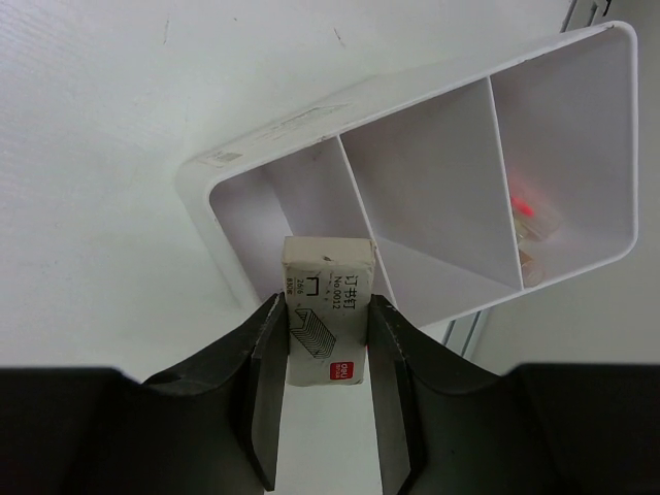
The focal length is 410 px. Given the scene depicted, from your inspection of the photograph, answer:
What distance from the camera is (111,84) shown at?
0.585 feet

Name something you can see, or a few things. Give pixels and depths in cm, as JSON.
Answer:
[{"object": "white container", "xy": [424, 196], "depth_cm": 20.0}, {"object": "cream staple box", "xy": [328, 325], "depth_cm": 13.6}]

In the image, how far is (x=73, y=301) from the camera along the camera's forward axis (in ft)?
0.626

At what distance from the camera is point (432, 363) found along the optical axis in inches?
3.22

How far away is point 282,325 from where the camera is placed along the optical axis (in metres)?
0.130

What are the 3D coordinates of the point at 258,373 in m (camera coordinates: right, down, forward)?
(-0.015, 0.028, 0.089)

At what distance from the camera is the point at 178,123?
0.196 m

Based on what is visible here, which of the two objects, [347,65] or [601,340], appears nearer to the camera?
[347,65]

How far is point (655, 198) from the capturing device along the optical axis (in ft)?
1.111

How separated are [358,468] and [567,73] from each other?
305 mm

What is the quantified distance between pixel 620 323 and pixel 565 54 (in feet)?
0.919

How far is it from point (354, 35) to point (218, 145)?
0.335 ft

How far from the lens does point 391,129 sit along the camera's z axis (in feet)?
0.648

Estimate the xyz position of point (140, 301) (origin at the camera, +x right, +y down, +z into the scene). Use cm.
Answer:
(-9.5, 2.9, 20.7)

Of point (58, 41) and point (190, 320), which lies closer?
point (58, 41)

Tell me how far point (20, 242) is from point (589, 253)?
0.826 feet

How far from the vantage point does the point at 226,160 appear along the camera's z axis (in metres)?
0.161
